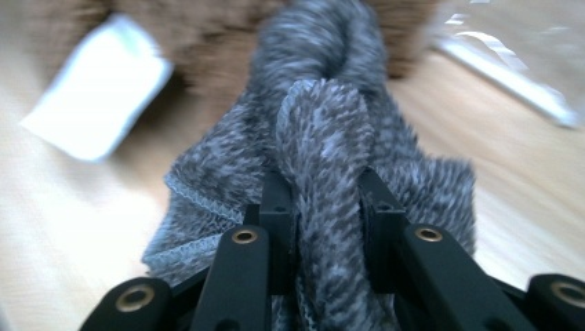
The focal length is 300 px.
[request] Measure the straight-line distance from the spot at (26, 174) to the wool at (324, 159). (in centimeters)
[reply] 18.6 cm
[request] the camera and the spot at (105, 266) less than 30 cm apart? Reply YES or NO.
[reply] YES
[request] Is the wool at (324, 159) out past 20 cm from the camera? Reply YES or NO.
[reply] NO
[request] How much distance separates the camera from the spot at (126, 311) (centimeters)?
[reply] 5.3 cm
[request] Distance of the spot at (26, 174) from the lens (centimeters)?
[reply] 17.3 cm
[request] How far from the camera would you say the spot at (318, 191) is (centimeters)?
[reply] 8.1 cm
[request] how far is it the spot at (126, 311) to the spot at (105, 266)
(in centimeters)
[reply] 12.0 cm
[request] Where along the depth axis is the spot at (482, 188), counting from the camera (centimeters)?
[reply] 17.3 cm
